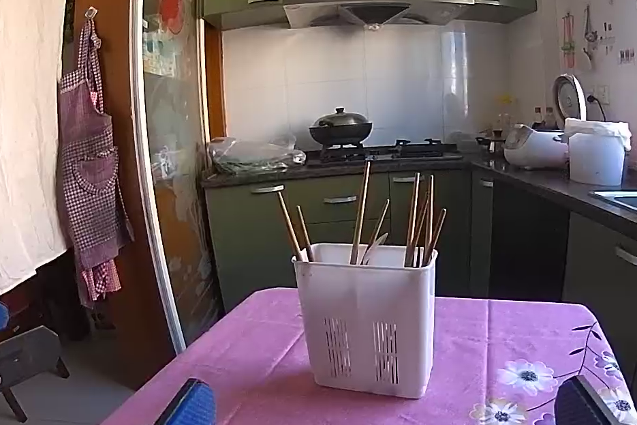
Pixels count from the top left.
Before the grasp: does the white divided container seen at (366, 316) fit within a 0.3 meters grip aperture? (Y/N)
Y
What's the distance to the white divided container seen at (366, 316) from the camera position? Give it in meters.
I'd say 0.422 meters.
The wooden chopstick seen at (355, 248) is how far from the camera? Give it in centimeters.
Approximately 46.0 centimeters.
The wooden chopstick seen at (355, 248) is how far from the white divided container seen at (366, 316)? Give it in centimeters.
About 8.1 centimeters.
